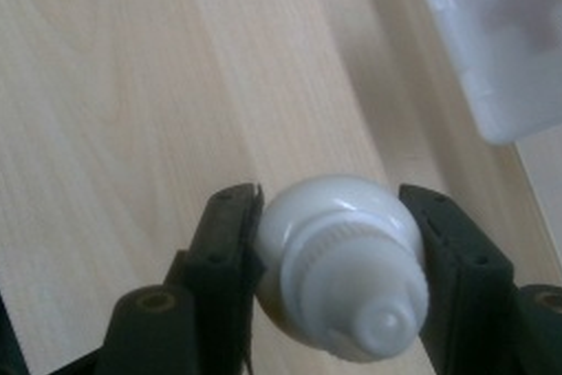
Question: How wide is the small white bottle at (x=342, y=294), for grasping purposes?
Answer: About 2.6 cm.

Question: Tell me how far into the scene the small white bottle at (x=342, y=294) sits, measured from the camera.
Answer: 7.0 cm from the camera.

